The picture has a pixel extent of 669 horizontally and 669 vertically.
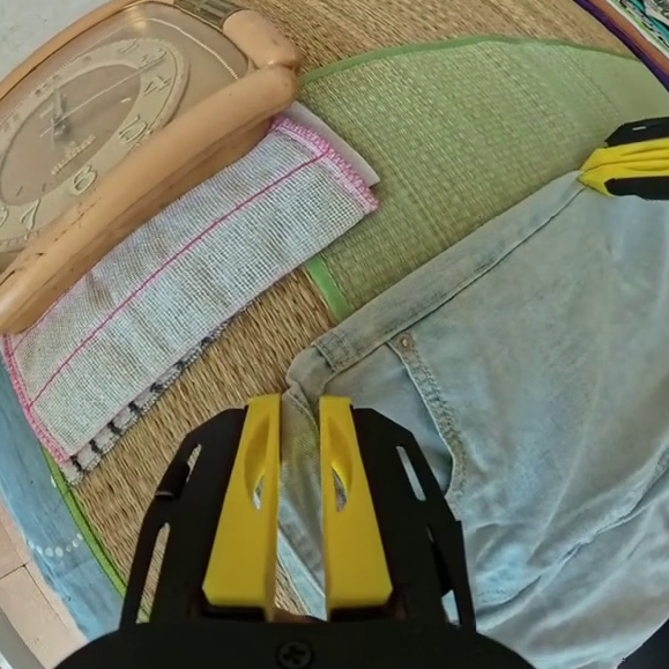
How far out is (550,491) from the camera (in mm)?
281

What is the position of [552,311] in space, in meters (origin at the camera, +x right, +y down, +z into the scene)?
(0.240, -0.037, 0.323)

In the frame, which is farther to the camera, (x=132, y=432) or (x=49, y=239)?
(x=132, y=432)

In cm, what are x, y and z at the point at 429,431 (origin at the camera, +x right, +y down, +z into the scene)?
(8.9, 8.6, 28.5)

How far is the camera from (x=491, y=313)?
1.021ft

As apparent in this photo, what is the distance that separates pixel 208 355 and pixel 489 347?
280mm

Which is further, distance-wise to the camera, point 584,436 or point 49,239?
point 584,436

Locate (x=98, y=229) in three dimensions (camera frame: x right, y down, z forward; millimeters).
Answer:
(-200, -104, 237)

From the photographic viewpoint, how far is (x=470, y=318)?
0.307m

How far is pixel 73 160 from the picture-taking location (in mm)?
293

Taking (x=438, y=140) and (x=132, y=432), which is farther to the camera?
(x=438, y=140)

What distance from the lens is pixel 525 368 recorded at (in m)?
0.310

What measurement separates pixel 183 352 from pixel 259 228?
0.140 meters

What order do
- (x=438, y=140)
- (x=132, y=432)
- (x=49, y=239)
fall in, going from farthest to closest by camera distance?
(x=438, y=140)
(x=132, y=432)
(x=49, y=239)

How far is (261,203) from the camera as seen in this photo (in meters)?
0.306

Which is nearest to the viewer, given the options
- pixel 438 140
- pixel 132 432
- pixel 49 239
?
pixel 49 239

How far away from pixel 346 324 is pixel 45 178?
1.355ft

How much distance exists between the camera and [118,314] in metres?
0.285

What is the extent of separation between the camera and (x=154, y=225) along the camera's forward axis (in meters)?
0.311

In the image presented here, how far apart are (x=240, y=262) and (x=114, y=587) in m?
0.412

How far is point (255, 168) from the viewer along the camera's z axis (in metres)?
0.319

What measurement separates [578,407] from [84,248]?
52.3cm

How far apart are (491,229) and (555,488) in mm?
281
